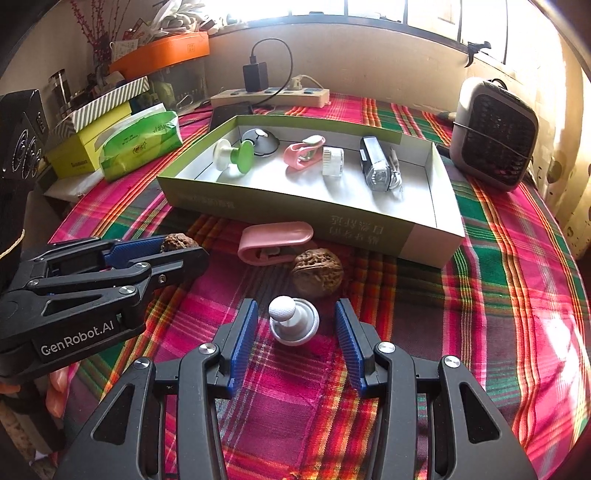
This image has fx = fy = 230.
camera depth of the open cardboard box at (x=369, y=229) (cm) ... 14
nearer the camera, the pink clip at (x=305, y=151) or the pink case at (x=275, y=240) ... pink case
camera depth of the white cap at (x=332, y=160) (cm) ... 19
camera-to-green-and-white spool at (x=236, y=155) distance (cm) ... 20
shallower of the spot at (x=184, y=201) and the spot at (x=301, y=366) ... spot at (x=301, y=366)
